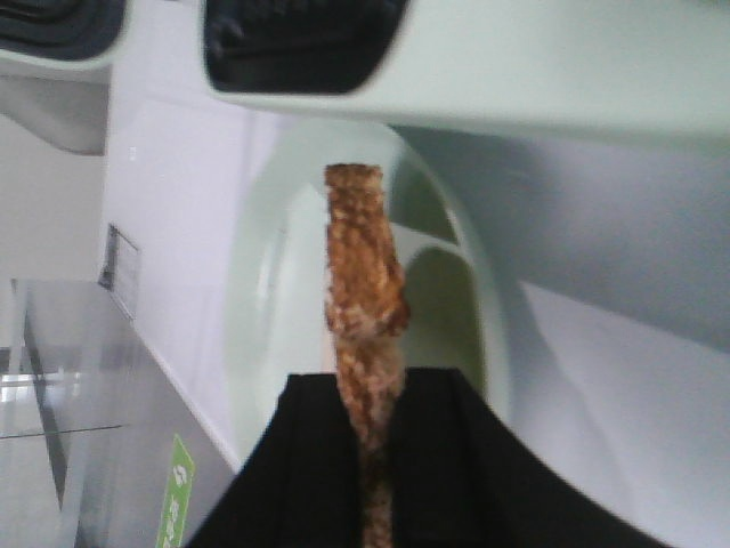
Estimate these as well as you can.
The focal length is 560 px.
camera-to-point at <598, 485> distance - 150 mm
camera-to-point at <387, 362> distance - 104 mm
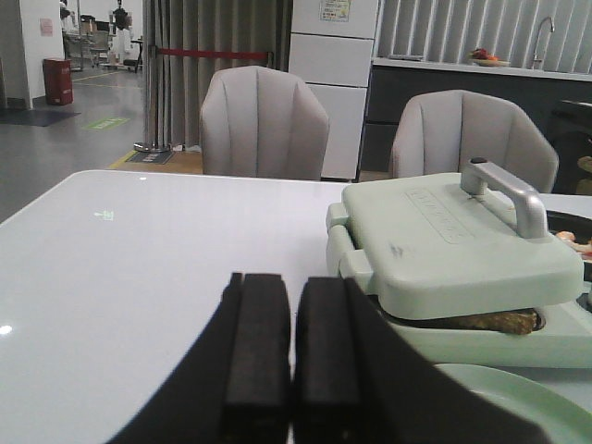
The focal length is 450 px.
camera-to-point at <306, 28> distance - 3133 mm
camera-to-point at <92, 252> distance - 567 mm
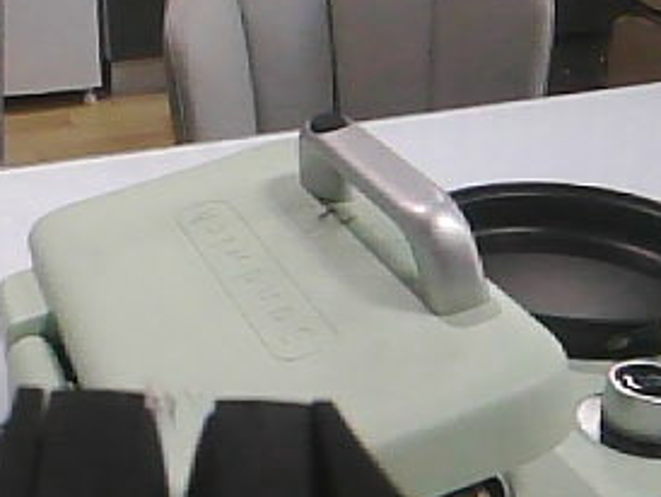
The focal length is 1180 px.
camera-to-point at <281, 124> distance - 1472 mm
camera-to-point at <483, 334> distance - 439 mm
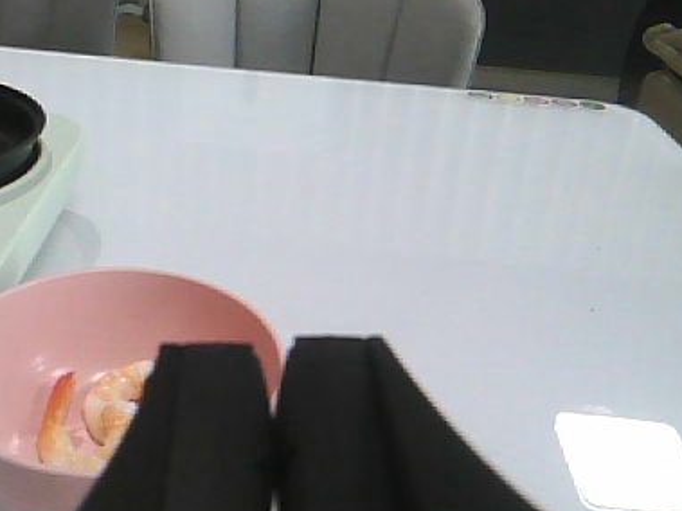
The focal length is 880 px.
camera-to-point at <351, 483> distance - 90 mm
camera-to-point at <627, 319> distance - 543 mm
